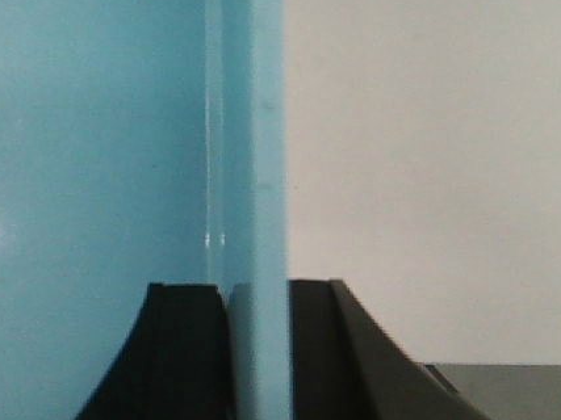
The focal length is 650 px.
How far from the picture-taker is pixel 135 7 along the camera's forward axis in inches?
6.90

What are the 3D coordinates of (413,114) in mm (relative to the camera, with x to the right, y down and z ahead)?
(54, -39, 266)

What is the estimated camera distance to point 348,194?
0.875 feet

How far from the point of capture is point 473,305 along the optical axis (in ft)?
0.899

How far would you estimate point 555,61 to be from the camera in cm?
26.8

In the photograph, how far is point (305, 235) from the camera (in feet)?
0.876

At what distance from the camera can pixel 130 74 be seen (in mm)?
170

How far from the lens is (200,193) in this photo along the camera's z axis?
0.178 m

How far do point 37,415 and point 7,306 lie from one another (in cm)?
2.9

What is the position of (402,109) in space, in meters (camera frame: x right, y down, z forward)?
(0.049, -0.041, 0.265)

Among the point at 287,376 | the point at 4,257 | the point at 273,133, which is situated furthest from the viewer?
the point at 4,257

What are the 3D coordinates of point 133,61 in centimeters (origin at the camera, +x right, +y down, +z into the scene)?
(-4.0, -4.0, 17.1)

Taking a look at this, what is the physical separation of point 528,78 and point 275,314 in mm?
218

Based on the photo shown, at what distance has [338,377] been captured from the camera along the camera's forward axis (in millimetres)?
87

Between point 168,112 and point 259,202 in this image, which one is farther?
point 168,112

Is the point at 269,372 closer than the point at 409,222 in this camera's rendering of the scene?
Yes

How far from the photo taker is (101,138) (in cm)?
16.8

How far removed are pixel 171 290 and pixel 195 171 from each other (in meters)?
0.080

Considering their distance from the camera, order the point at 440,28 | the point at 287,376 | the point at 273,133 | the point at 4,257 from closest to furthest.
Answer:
the point at 287,376 → the point at 273,133 → the point at 4,257 → the point at 440,28

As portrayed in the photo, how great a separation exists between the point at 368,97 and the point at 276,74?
6.61 inches

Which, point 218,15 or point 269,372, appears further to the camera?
point 218,15

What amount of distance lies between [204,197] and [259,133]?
0.076 m
